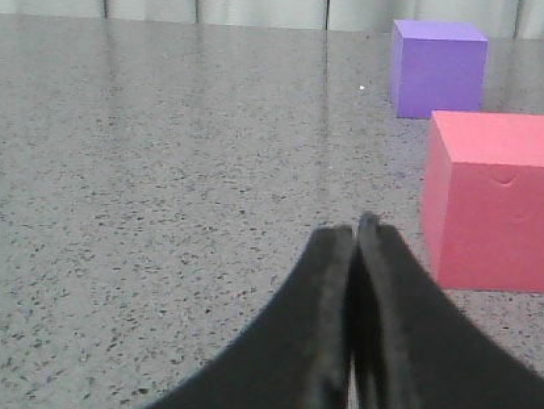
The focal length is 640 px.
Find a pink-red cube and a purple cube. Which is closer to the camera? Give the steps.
Pink-red cube: pixel (507, 193), depth ≈ 25.9 cm
Purple cube: pixel (438, 63), depth ≈ 45.6 cm
Depths: 25.9 < 45.6
Closer to the camera: pink-red cube
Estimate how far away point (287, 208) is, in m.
0.335
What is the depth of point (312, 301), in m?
0.090
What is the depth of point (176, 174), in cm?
36.5
